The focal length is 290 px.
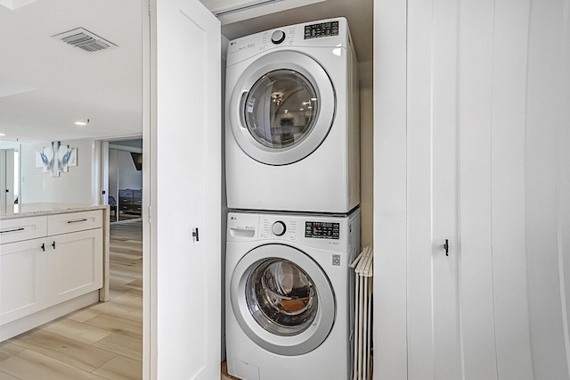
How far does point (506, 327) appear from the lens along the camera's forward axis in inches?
40.8

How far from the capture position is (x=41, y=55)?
1746mm

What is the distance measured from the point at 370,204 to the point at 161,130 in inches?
63.5

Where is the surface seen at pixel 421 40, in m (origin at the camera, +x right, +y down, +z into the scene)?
(0.57, -0.62, 1.19)

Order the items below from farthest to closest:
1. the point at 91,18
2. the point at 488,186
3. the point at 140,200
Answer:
the point at 91,18 → the point at 140,200 → the point at 488,186

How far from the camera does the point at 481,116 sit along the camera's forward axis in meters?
1.08

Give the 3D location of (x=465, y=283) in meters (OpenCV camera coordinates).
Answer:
(0.70, 0.36, 1.12)

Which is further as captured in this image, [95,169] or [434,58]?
[95,169]

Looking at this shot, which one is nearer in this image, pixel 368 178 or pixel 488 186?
pixel 488 186

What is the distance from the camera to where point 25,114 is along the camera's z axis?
1646 millimetres

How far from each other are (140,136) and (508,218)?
1504mm

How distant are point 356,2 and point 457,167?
1.10 meters

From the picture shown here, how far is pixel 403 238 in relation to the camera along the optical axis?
1.22 m

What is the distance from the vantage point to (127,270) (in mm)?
1643

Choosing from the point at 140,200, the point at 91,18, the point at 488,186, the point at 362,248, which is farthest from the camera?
the point at 362,248

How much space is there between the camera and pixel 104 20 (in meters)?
1.58

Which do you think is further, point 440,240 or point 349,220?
point 349,220

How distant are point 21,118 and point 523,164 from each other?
249cm

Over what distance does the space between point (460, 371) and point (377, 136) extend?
3.29ft

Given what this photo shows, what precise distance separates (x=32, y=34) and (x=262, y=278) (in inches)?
75.5

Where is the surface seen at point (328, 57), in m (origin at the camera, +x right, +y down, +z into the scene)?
(0.21, -0.66, 1.43)

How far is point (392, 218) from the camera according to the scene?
1.24 metres

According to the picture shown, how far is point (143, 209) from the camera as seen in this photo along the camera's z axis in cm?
118
